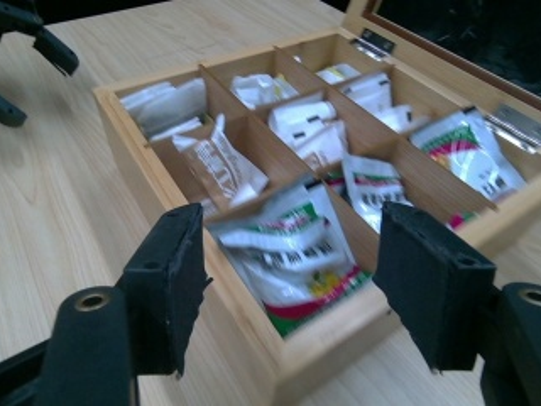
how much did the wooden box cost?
i can't tell what the box cost from a photo.

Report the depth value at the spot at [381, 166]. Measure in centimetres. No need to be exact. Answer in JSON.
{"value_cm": 23}

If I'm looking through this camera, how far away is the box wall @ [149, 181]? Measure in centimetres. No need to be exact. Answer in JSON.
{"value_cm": 20}

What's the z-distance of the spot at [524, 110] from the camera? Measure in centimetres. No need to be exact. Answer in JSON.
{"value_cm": 25}

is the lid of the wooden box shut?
no, the lid is open.

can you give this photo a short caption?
a robot gripper reaches toward an open wooden box divided into compartments full of small packets.

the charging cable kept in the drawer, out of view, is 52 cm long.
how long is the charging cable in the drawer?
52 cm

